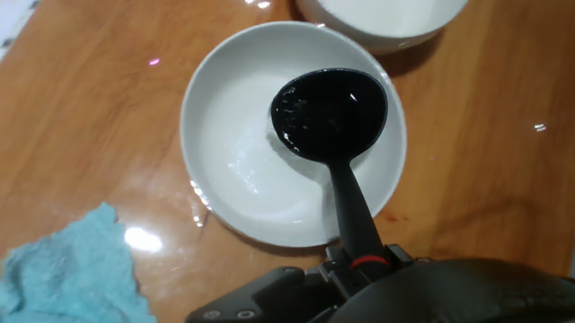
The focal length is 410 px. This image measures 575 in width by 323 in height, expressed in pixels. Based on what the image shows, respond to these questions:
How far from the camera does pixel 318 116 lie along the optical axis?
29.8 centimetres

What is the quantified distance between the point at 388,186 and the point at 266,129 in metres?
0.129

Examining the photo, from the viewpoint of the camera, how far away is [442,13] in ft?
1.346

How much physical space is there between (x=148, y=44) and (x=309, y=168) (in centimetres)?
19.7

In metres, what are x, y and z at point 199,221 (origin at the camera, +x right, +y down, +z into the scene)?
(-0.084, 0.052, 0.366)

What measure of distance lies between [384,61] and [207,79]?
0.692ft

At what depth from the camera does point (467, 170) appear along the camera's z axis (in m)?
0.438

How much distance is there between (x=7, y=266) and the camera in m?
0.308

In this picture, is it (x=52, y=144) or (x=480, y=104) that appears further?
(x=480, y=104)

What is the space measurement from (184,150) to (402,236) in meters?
0.233

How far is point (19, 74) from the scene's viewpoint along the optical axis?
0.364 metres

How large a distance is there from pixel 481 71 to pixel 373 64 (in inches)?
7.68

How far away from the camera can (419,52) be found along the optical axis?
17.98 inches

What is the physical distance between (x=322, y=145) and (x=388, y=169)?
0.258 feet

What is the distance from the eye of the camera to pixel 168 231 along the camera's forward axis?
35.9 cm

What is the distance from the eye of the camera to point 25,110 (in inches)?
14.08

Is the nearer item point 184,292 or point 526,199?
point 184,292

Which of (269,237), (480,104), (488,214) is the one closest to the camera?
(269,237)

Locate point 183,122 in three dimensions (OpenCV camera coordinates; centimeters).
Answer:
(-8.1, -3.0, 30.0)

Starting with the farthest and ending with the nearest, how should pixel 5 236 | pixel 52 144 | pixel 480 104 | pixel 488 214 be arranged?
pixel 480 104 → pixel 488 214 → pixel 52 144 → pixel 5 236

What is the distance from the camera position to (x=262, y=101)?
0.389m

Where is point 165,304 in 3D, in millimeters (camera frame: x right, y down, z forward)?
(-107, 119, 344)

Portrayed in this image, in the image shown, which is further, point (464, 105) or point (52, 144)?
point (464, 105)
